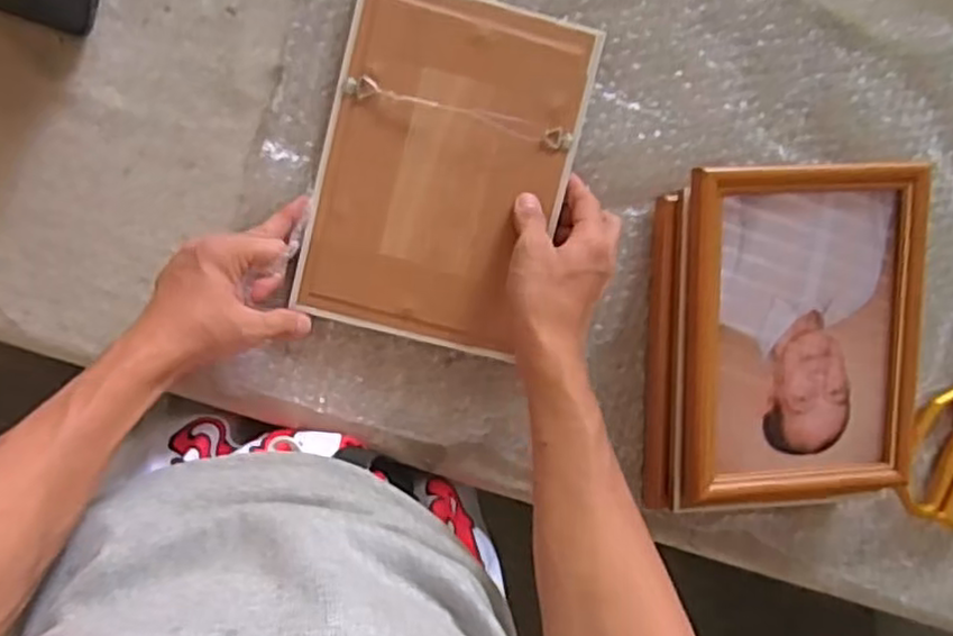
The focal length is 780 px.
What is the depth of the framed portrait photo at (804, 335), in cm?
54.0
